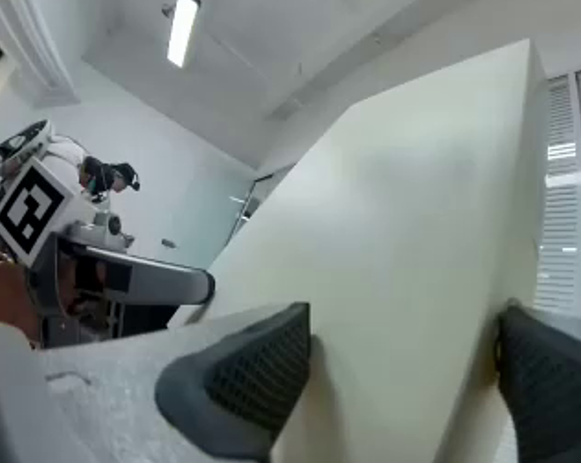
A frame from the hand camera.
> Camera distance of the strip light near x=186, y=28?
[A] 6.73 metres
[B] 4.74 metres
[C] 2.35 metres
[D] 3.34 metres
C
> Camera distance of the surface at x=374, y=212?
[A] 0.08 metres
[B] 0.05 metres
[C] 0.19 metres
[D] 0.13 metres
D
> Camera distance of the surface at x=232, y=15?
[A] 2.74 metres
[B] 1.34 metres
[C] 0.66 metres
A
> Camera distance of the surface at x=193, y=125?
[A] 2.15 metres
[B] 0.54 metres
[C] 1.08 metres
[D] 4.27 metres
D
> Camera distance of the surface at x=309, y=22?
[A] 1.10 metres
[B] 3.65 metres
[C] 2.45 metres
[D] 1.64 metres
C
